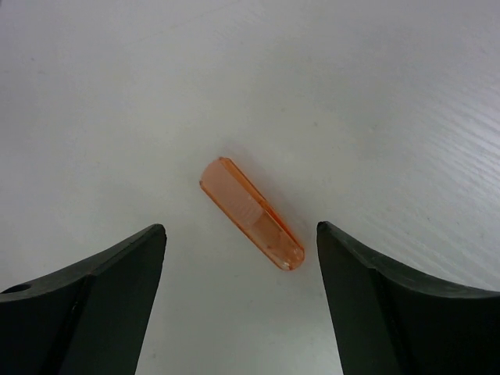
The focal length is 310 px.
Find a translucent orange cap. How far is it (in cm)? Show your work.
Location: (224, 183)
Edge pixels: (208, 165), (297, 266)
Size in pixels = sqrt((297 - 208)**2 + (266 - 165)**2) = 135 px
Physical size ~ 8.6 cm
Depth = focal length * physical size / size in pixels = 310 * 8.6 / 135 = 19.7 cm
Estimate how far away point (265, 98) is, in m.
0.199
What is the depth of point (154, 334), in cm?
23.5
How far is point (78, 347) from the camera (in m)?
0.075
